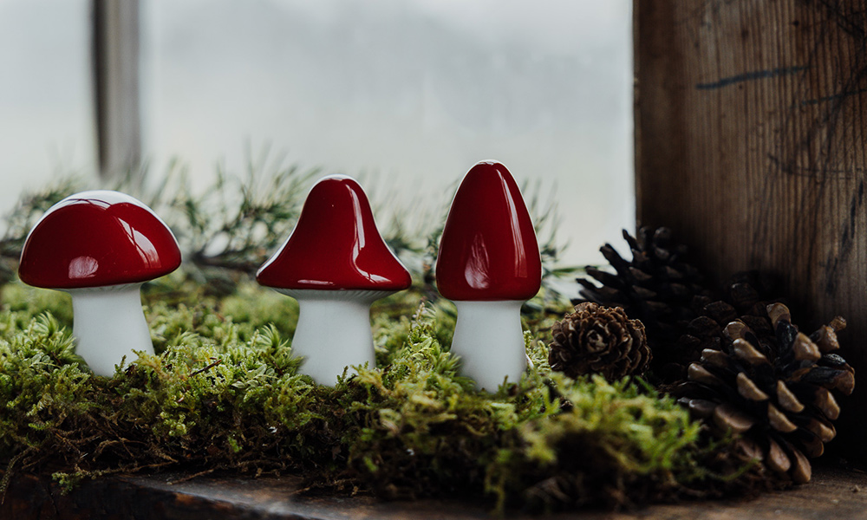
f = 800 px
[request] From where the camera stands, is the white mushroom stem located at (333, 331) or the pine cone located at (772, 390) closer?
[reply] pine cone
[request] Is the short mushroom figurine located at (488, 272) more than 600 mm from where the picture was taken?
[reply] No
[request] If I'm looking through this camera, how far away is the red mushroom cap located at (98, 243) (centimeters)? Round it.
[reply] 36
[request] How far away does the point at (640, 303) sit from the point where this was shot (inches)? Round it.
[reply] 16
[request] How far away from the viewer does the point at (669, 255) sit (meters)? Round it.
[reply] 0.41
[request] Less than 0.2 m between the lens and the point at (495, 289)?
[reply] No
